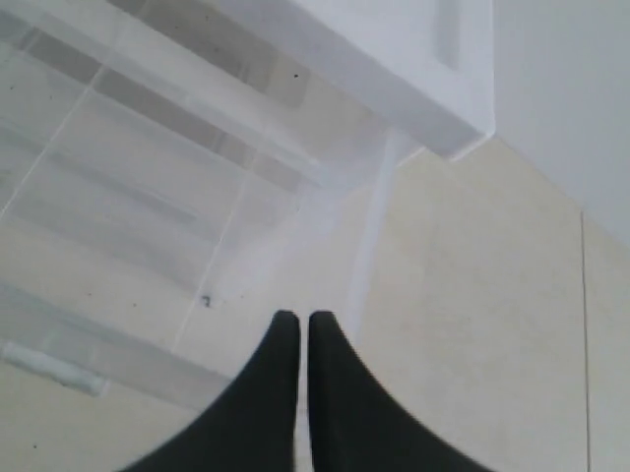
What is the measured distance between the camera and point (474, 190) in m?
0.591

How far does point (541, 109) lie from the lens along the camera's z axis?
2.008 feet

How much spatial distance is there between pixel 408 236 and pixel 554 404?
0.772 feet

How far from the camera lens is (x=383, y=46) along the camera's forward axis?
15.6cm

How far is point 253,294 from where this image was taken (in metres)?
0.367

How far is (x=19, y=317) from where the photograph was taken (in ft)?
0.907

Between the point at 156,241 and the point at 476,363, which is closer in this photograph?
the point at 156,241

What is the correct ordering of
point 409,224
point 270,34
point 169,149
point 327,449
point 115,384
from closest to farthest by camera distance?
point 327,449 → point 270,34 → point 115,384 → point 169,149 → point 409,224

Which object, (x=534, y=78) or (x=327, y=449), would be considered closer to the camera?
(x=327, y=449)

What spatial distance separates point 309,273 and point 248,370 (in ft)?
1.042

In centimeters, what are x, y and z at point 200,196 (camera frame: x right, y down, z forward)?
(-8.8, -1.5, 37.5)

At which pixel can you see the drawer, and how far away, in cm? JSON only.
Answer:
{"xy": [149, 197], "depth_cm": 35.1}

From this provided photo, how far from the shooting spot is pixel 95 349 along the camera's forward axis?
0.955 feet

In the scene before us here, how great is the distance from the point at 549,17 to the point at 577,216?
1.020 feet

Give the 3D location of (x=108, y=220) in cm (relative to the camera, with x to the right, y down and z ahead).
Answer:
(-13.7, 0.3, 32.7)

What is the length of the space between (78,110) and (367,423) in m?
0.340

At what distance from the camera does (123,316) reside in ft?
1.012

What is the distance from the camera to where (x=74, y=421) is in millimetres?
272
